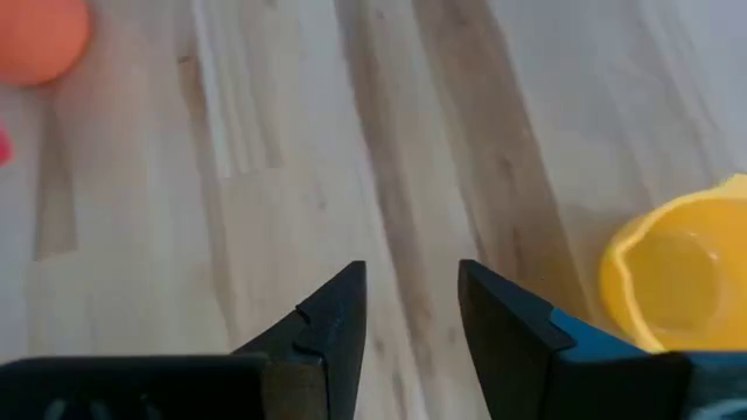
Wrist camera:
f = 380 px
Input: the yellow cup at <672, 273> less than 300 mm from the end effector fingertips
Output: yes
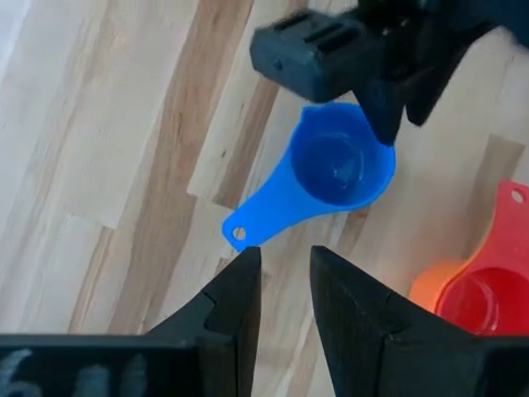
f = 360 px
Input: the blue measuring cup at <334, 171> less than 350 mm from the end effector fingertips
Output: yes
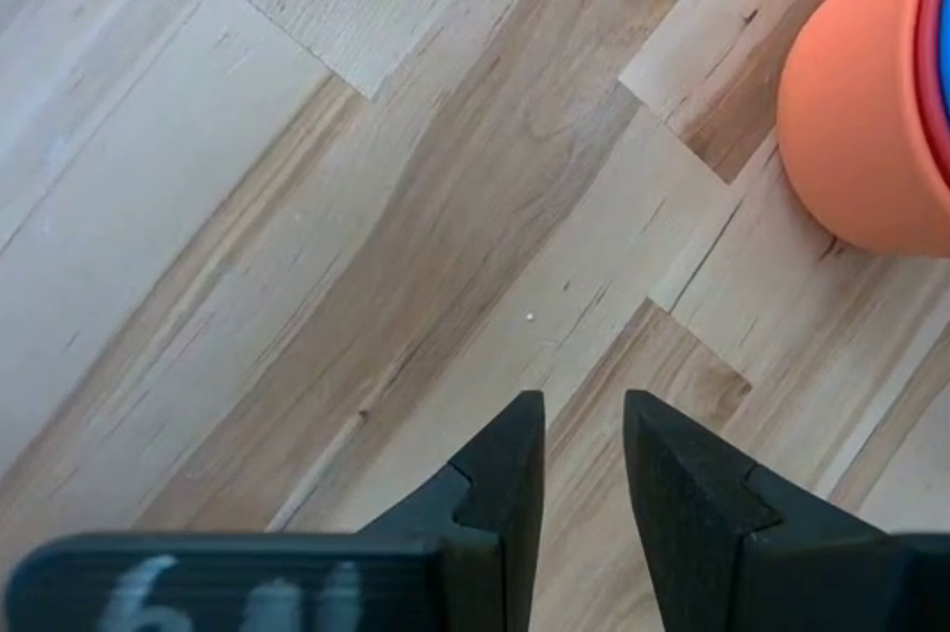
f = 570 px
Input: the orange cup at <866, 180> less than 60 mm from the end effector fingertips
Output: no
